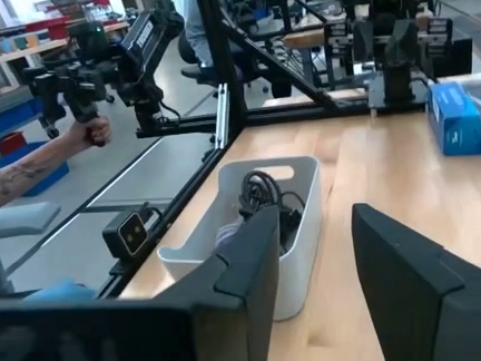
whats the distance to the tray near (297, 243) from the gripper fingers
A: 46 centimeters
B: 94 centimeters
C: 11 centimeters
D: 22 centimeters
D
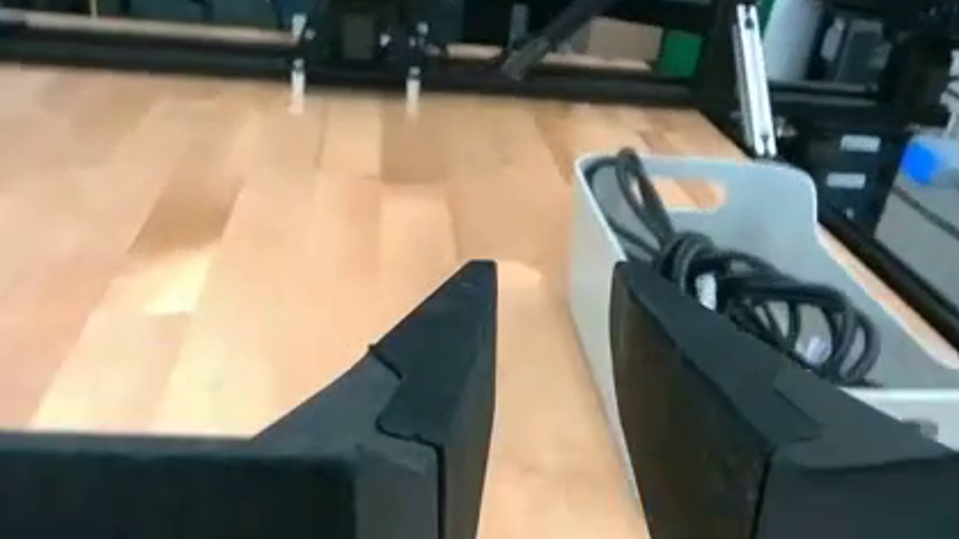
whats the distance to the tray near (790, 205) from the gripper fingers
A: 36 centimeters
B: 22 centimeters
A
